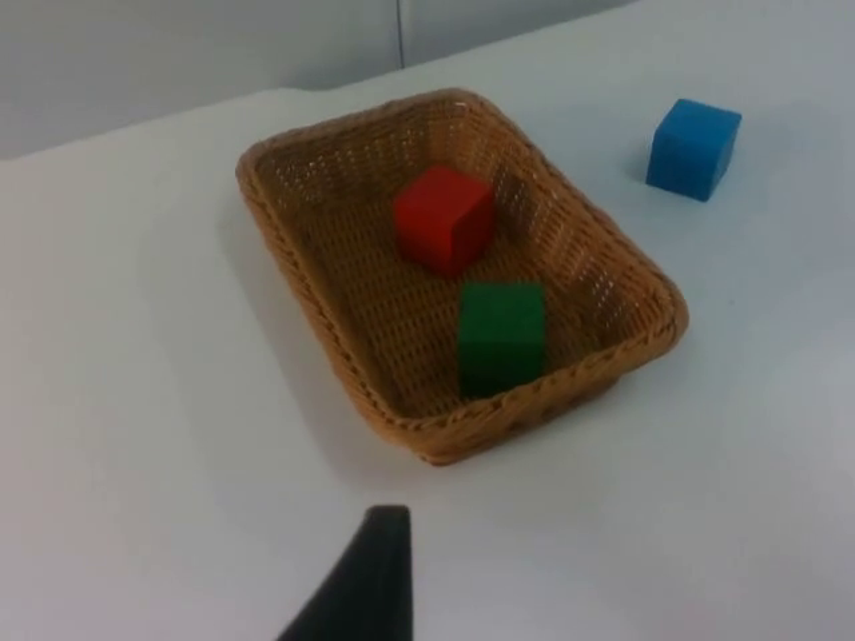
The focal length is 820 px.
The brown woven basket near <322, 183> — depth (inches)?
23.9 inches

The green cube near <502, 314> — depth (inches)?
18.2 inches

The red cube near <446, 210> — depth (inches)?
20.8 inches

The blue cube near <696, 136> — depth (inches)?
23.4 inches

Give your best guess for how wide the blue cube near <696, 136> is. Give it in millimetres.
60 millimetres

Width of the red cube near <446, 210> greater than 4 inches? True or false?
false

